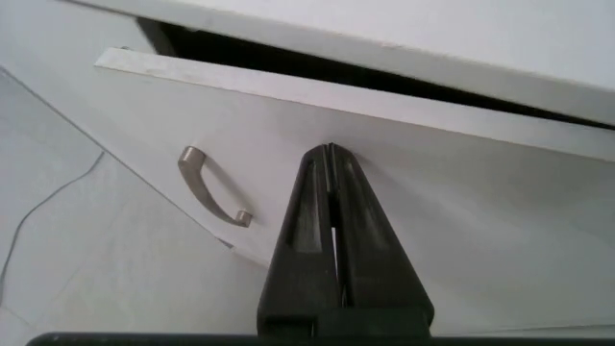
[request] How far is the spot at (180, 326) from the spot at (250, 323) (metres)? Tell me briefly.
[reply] Around 0.193 metres.
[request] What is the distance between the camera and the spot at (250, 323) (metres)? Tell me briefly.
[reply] The camera is 0.775 metres from the spot at (250, 323).
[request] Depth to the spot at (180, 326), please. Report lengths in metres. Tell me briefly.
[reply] Close to 0.809 metres.
